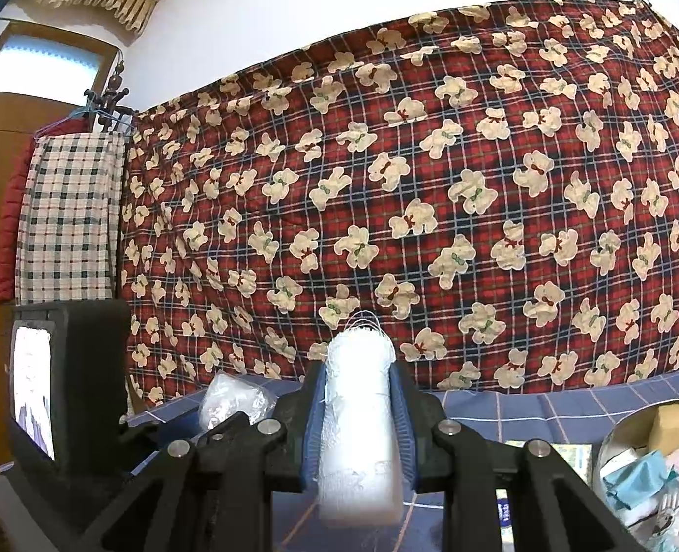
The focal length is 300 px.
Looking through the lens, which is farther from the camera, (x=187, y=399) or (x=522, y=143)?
(x=187, y=399)

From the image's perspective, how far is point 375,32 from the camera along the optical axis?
456mm

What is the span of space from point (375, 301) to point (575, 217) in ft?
1.214

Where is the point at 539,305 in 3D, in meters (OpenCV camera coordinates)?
(0.316, 0.044, 0.402)

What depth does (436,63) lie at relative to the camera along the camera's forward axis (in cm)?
43.5

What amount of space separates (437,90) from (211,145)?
1.759 feet

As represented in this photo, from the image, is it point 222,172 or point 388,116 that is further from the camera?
point 222,172

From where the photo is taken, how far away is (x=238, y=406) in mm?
193

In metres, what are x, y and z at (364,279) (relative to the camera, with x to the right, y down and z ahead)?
(0.040, 0.006, 0.496)

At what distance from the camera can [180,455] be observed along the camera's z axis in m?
0.061

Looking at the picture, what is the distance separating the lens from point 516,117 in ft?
1.284

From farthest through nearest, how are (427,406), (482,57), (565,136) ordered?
(482,57), (565,136), (427,406)

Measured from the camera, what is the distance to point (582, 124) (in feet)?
1.096

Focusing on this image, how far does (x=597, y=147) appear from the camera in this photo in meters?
0.339

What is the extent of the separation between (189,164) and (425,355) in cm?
69.9

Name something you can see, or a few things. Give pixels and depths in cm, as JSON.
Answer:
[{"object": "gauze roll", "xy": [360, 424], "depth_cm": 9.5}]

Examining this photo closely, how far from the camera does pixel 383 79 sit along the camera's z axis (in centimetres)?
47.6

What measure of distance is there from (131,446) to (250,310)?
19.01 inches
